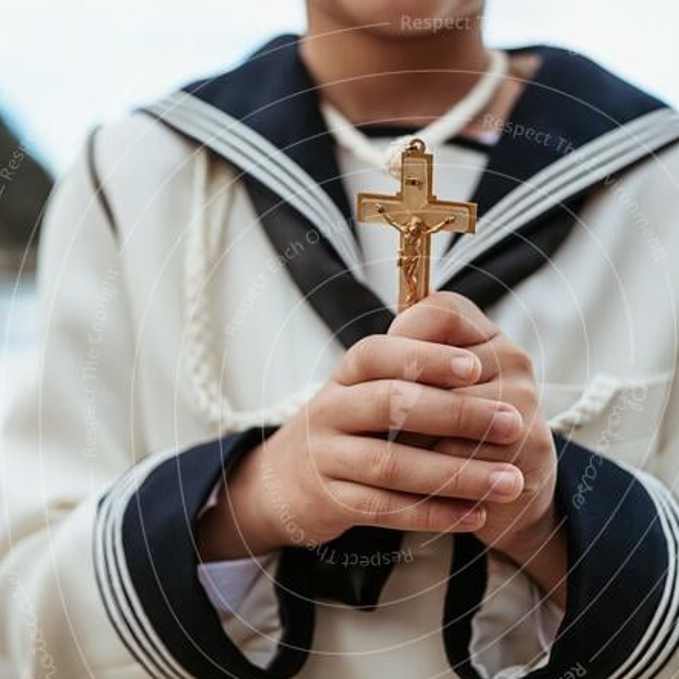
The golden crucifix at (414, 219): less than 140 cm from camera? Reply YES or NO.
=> YES
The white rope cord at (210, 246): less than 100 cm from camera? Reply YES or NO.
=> YES
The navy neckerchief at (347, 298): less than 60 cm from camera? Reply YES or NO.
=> NO
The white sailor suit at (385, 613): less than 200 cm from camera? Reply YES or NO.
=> YES
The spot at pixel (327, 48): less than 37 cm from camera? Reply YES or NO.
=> NO
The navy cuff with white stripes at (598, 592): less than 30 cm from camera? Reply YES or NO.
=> NO
